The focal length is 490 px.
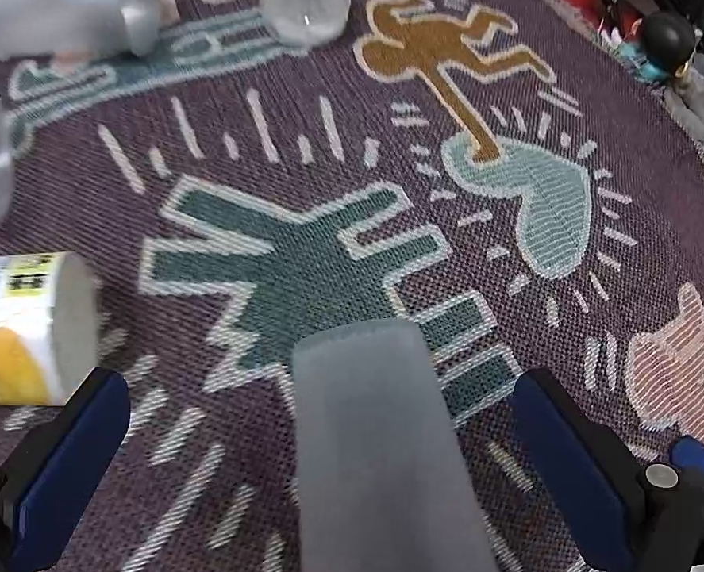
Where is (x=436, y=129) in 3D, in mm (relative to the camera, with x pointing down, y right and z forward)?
(-100, 56, 304)

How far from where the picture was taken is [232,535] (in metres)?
0.179

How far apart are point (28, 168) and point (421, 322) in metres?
0.237

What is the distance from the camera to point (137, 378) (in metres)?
0.200

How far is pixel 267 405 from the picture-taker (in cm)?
20.8

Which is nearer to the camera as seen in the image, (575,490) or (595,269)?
(575,490)

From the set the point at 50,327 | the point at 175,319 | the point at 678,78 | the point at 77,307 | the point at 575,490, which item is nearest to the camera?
the point at 575,490

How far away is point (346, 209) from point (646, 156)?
269 mm

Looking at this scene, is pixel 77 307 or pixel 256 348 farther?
pixel 256 348

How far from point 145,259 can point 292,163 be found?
99 mm

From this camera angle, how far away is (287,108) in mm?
288

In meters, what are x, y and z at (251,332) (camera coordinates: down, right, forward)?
(0.022, -0.045, 0.220)

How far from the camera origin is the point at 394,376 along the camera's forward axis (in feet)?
0.547

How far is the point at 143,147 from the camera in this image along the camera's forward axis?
25.4 cm

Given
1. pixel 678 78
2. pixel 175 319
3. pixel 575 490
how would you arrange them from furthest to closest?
pixel 678 78 → pixel 175 319 → pixel 575 490

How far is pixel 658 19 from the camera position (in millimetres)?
342

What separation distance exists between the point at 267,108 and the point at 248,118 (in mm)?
15

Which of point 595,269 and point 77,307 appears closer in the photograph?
point 77,307

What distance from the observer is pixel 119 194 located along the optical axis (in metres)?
0.238

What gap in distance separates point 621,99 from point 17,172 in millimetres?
473

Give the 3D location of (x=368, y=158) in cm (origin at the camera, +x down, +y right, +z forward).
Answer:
(-7.5, 1.0, 28.1)

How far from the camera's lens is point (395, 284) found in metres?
0.247

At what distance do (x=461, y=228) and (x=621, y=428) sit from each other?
0.147 metres
